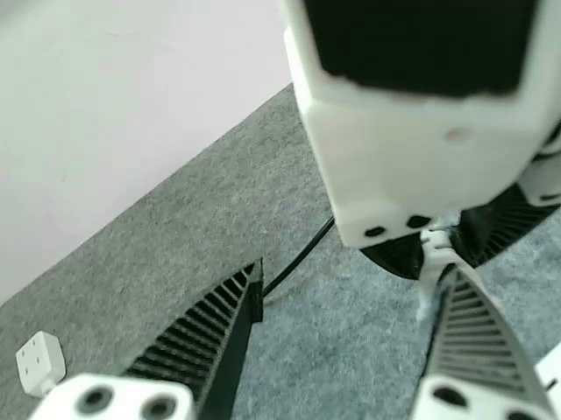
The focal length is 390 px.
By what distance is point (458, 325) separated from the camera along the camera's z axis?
93mm

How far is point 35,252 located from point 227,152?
0.24 metres

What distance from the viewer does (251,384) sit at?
0.791ft

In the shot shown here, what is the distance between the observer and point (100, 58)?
375 millimetres

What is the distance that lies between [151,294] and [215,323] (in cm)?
25.9

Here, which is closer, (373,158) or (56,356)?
(373,158)

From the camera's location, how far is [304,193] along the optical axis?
330mm

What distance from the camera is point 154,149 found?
43.8 cm

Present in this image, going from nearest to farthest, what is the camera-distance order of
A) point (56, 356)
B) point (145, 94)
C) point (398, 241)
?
point (398, 241) → point (56, 356) → point (145, 94)

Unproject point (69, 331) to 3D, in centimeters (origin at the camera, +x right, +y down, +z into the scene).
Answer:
(-18.9, 11.0, 35.8)

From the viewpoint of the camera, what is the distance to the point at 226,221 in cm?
35.4

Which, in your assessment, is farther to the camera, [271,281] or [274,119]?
[274,119]

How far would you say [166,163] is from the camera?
45.0 centimetres

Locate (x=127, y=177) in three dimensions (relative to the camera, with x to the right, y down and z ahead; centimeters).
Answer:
(-16.9, -3.6, 43.9)

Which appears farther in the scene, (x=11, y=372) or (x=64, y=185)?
(x=64, y=185)

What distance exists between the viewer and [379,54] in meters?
0.05

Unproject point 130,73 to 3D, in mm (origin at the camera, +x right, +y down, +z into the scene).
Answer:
(-148, -134, 392)

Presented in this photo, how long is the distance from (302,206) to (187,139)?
0.19m

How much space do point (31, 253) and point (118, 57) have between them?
0.23 m

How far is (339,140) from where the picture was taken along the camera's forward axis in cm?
6.4

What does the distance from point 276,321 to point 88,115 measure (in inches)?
11.19

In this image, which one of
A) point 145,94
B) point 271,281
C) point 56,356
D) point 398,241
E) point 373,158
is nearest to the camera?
point 373,158

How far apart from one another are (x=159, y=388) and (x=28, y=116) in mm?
384
